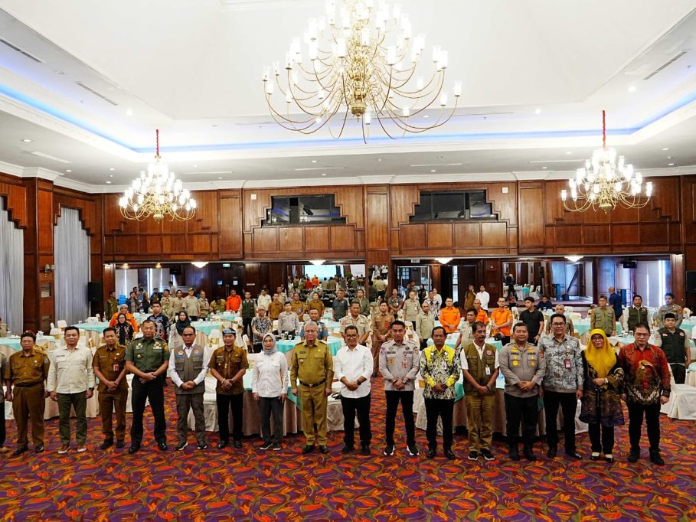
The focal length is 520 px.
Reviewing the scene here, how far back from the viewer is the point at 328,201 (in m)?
14.8

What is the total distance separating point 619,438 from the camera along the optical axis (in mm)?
5912

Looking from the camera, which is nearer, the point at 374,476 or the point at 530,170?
the point at 374,476

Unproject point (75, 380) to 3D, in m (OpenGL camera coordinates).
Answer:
(-2.94, -1.28, -5.54)

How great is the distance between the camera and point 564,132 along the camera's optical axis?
11053 millimetres

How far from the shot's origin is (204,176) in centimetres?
1370

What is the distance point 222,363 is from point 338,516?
7.18 feet

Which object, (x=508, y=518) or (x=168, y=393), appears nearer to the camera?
(x=508, y=518)

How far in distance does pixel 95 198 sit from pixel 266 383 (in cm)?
1209

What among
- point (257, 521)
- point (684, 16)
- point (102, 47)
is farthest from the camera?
point (102, 47)

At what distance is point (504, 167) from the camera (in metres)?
13.3

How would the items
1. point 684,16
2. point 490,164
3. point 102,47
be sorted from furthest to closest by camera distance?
point 490,164 > point 102,47 > point 684,16

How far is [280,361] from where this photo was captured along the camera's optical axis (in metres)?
5.63

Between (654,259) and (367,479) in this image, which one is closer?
(367,479)

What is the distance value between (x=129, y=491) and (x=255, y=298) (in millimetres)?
12664

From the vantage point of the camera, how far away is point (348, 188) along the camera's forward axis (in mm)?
14567

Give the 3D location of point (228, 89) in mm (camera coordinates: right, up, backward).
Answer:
(-2152, 3095, -9320)

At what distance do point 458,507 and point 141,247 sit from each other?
13201 mm

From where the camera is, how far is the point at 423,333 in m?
9.57

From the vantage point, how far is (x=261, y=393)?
5.60 m

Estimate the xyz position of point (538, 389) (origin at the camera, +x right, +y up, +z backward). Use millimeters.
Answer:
(1922, -1294, -5296)

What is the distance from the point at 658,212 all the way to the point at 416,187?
636 cm

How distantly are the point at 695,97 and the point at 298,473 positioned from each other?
8.58m
